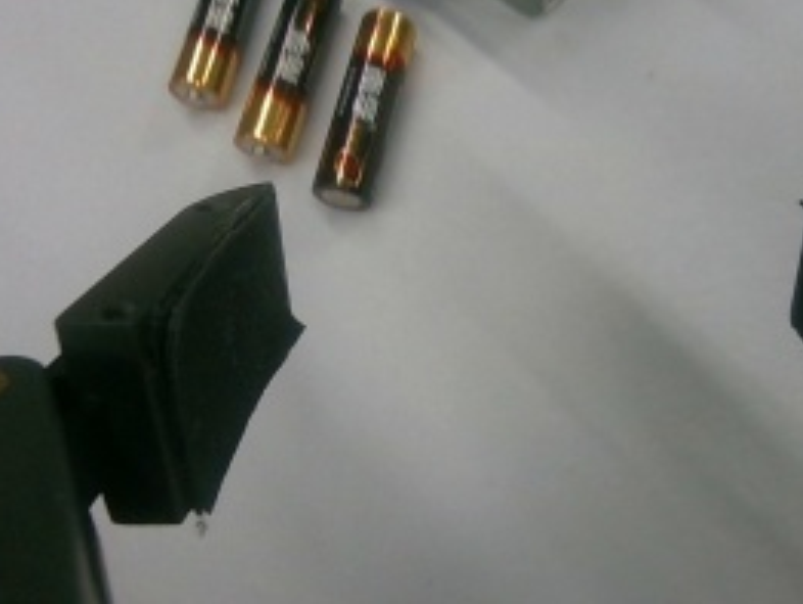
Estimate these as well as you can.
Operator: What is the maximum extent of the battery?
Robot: About 0.051 metres.
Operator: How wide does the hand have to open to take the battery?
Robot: About 0.011 metres.
